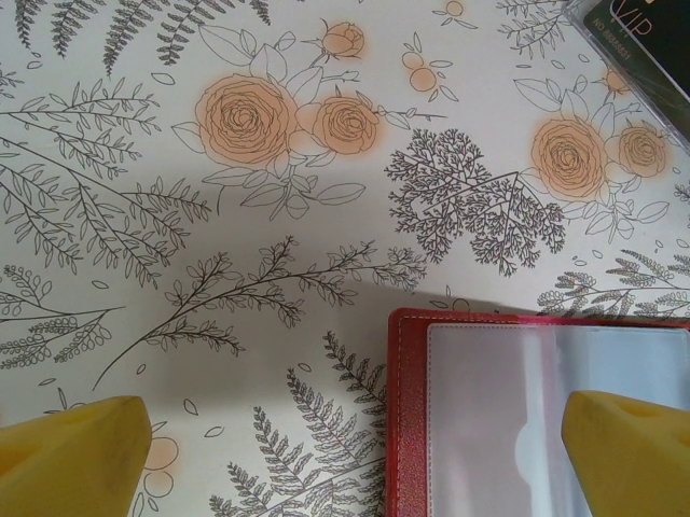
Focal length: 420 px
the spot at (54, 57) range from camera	0.160 metres.
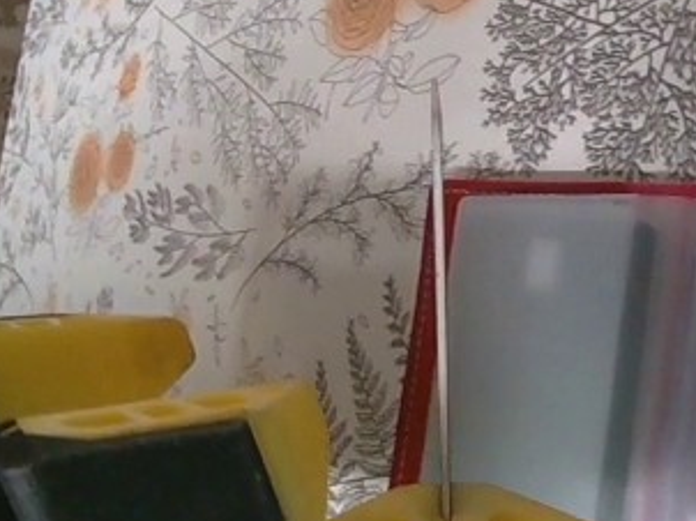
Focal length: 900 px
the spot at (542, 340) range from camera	0.190 metres.
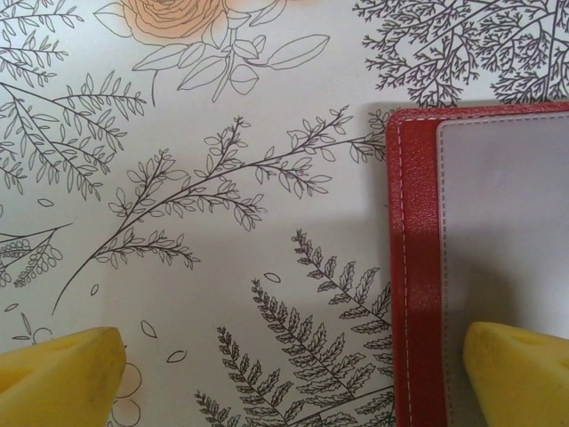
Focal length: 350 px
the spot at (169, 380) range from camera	0.107 metres.
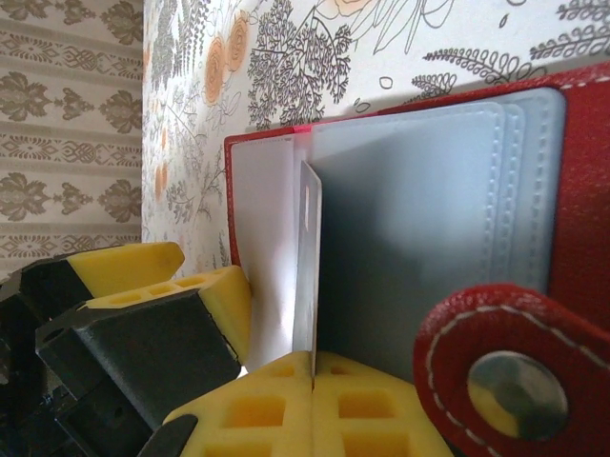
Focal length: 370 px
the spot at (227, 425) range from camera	0.064 metres.
